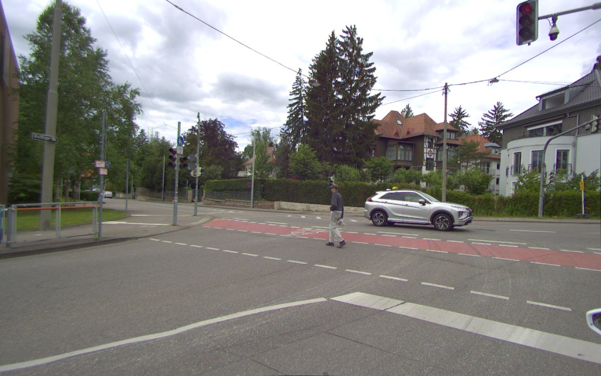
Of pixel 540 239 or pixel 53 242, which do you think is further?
pixel 540 239

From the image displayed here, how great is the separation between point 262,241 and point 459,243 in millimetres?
5582

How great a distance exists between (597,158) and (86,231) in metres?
37.9

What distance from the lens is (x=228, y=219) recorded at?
15.0 m

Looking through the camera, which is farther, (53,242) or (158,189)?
(158,189)

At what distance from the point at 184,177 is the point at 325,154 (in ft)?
80.9

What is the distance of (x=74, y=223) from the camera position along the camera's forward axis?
1183 cm

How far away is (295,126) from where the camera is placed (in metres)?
58.2

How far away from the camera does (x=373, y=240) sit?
9028 millimetres

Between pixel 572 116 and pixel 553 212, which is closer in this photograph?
pixel 553 212

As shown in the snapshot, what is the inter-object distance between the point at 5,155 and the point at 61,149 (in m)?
4.72

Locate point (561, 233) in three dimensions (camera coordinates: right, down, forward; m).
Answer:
(9.23, 1.50, 11.02)

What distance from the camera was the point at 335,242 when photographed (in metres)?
8.63

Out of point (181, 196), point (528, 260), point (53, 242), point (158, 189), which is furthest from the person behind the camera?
point (158, 189)

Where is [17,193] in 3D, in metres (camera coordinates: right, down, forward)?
(-21.42, 0.23, 23.11)

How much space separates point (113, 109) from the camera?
20.1 meters

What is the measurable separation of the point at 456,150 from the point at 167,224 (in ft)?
138

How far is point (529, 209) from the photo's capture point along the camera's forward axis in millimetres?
23422

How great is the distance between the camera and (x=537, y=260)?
661 centimetres

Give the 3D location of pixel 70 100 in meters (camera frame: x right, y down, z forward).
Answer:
(-13.57, -5.07, 18.04)

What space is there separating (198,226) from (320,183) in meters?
19.3

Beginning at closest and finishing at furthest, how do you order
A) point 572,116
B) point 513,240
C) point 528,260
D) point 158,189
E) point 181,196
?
point 528,260
point 513,240
point 572,116
point 181,196
point 158,189

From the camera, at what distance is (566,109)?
30.7m
